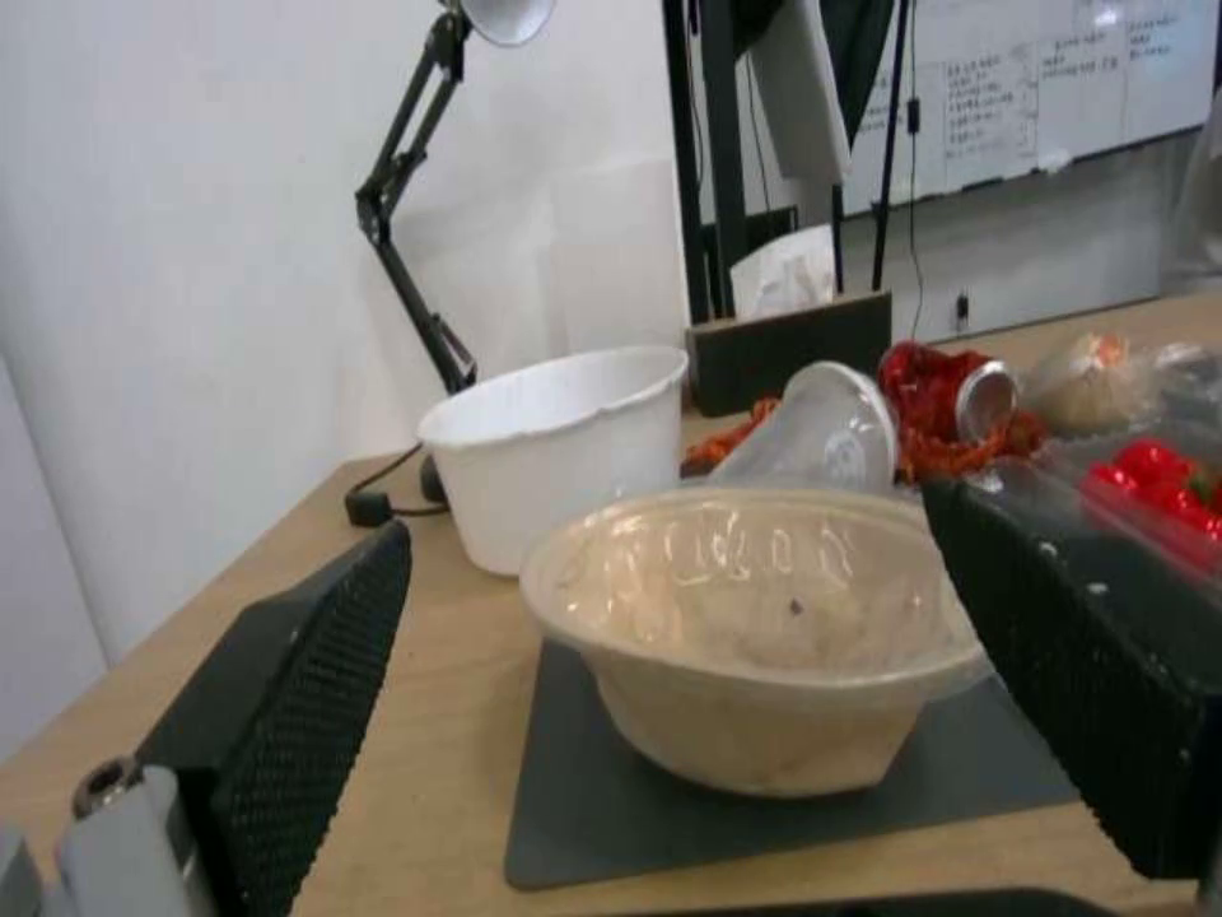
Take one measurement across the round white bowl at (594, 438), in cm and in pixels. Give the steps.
Physical size ≈ 18.3 cm
Edges: (448, 500), (681, 402)
Size in pixels = √((681 − 448)² + (500 − 402)²) = 253 px
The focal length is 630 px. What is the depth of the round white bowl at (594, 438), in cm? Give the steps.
Distance = focal length × physical size / size in pixels = 630 × 18.3 / 253 = 45.6 cm
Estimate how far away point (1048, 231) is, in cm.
275.4
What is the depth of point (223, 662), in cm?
8.1
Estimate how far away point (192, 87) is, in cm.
74.4
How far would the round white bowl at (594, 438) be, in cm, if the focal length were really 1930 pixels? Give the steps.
Distance = focal length × physical size / size in pixels = 1930 × 18.3 / 253 = 139.6 cm
